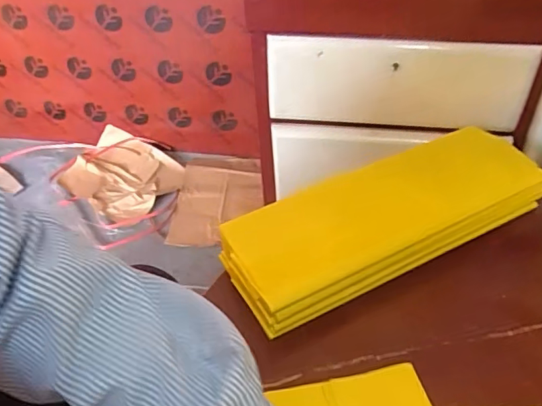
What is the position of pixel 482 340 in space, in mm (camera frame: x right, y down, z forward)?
(196, 128, 468)

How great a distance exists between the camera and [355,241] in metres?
0.49

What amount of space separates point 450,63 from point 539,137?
0.527 feet

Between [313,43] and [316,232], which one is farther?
[313,43]

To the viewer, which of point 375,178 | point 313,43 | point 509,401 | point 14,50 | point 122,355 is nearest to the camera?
point 122,355

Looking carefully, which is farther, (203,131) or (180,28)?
(203,131)

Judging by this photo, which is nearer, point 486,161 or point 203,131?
point 486,161

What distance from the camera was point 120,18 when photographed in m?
1.23

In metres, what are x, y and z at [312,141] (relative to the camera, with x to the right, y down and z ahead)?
(0.063, -0.092, 0.749)

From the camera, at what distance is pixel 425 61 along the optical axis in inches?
25.12

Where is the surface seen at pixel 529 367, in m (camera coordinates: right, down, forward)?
(0.226, 0.144, 0.442)

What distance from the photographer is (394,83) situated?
0.66 metres

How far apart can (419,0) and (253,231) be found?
0.34 m

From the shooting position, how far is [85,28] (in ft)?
4.25

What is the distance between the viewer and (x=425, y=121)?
69.9 centimetres

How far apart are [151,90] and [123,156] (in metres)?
0.24

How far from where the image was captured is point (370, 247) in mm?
486

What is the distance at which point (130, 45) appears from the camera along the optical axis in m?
1.30

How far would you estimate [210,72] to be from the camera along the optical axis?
132.6cm

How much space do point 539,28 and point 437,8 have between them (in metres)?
0.12

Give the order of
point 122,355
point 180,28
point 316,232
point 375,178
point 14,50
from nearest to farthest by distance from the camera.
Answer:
point 122,355 → point 316,232 → point 375,178 → point 180,28 → point 14,50

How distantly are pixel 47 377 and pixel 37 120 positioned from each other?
146.2cm

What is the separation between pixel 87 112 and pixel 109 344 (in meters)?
1.33
